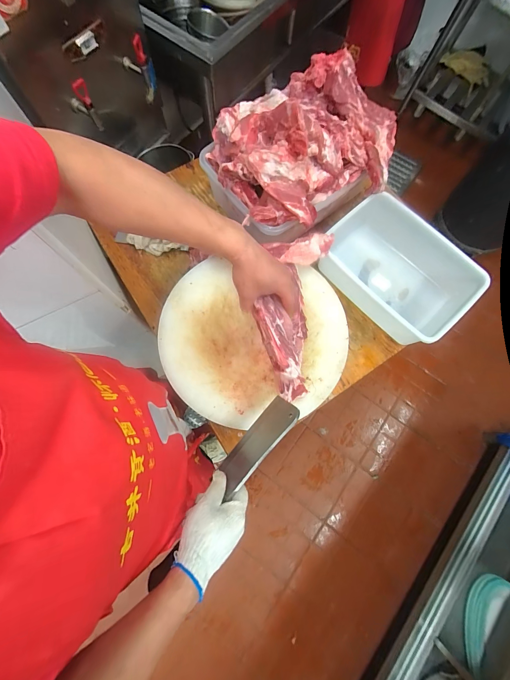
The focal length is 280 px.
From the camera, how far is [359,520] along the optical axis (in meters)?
1.312

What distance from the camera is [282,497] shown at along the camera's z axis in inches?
49.79

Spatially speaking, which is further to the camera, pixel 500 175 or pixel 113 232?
pixel 500 175

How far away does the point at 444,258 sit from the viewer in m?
0.707

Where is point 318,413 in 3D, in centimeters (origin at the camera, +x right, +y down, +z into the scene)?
(31.4, 36.5, 138.8)

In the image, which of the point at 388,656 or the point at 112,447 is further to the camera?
the point at 388,656

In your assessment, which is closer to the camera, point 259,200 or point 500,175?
point 259,200

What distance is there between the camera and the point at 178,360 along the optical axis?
0.598 m

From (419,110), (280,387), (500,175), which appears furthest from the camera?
(419,110)

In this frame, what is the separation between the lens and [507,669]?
0.869 meters

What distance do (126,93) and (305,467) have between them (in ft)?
5.561

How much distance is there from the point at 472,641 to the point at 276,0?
2.448m

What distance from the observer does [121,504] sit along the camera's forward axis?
0.259 meters

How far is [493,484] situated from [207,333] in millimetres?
1484

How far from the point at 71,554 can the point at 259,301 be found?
365 millimetres

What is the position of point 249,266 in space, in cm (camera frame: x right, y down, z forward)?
(-0.8, -10.6, 40.6)

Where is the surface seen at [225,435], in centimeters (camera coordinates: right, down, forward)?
(-6.8, 21.5, 63.6)

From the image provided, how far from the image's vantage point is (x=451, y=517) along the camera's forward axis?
1323mm

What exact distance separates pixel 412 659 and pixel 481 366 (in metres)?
1.272

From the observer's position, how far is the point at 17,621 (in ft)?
0.536

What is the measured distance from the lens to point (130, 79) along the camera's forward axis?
38.27 inches

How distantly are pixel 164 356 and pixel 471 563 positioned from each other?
1.498 m

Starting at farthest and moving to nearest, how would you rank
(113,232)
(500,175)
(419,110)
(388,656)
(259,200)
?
(419,110), (500,175), (388,656), (113,232), (259,200)
